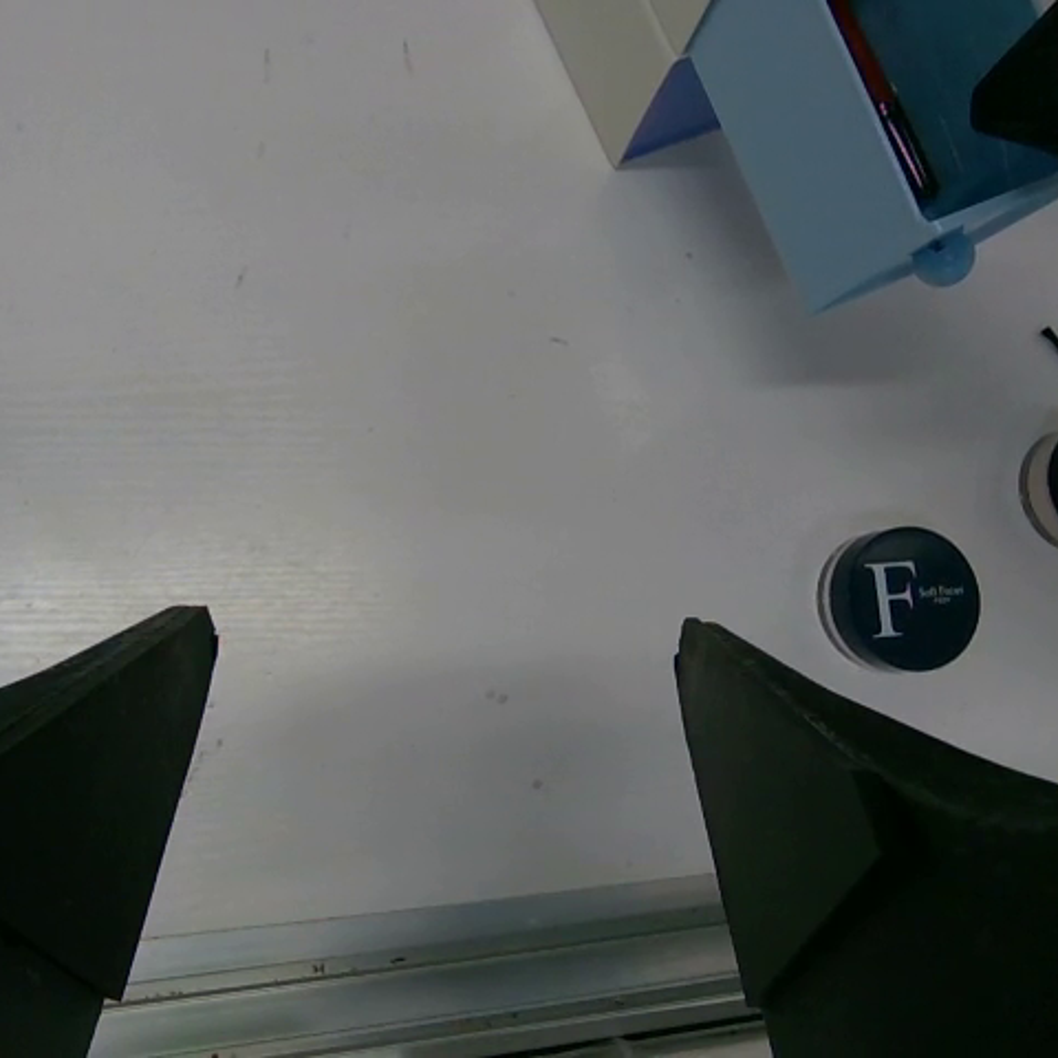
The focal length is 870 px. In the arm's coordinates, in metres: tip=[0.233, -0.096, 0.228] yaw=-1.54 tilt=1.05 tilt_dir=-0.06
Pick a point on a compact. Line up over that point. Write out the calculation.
Compact: pixel (898, 594)
Where the gripper would land: (378, 661)
Gap right in the picture ≈ 0.222 m
Gap up in the picture ≈ 0.030 m
Picture right, in the arm's axes = (cos(yaw), sin(yaw)) = (cos(-1.54), sin(-1.54)) = (0.031, -1.000)
Picture up, in the arm's axes = (-sin(yaw), cos(yaw)) = (1.000, 0.031)
Move = gap right × picture right + gap up × picture up = 0.222 × (0.031, -1.000) + 0.030 × (1.000, 0.031) = (0.037, -0.221) m
Target = tip + move = (0.233, -0.096) + (0.037, -0.221) = (0.270, -0.317) m
Length of the move = √(0.037² + (-0.221)²) = 0.224 m
Lined up before moving (within 0.02 m)? 0.224 ≥ 0.02, so no
